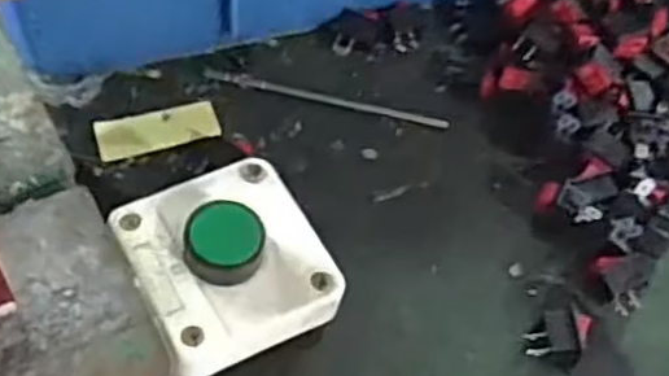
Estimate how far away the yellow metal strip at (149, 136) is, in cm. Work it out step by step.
Endpoints: (96, 144), (218, 120)
True span ≈ 5.8 cm
Span in the image = √((218 − 96)² + (144 − 120)²) = 124 px
Focal length ≈ 870 px
Distance = focal length × true span / span in the image = 870 × 5.8 / 124 = 40.7 cm
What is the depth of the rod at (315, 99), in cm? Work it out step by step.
Endpoints: (204, 73), (449, 126)
True span ≈ 12.0 cm
Span in the image = √((449 − 204)² + (126 − 73)²) = 251 px
Distance = focal length × true span / span in the image = 870 × 12.0 / 251 = 41.6 cm
